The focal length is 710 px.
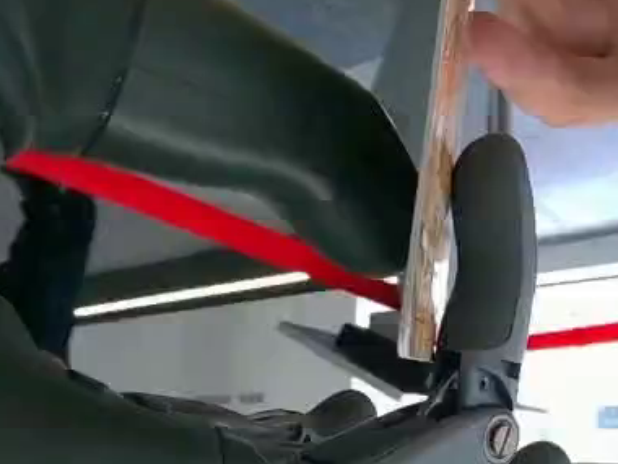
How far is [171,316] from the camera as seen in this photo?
4.105 meters

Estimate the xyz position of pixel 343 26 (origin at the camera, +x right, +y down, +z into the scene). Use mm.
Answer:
(102, -549, 1944)

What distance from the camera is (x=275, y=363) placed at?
3541 millimetres

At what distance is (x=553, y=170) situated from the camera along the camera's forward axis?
2624 millimetres

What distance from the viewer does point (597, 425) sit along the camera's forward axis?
318.9 centimetres

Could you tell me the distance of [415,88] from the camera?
1350mm

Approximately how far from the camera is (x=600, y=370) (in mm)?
3265

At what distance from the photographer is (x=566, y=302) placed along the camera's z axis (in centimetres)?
352.3

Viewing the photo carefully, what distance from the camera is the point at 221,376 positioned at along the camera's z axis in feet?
12.227

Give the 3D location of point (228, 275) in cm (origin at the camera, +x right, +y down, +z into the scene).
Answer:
(-40.6, 23.8, 387.2)

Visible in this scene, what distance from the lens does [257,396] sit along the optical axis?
11.610ft
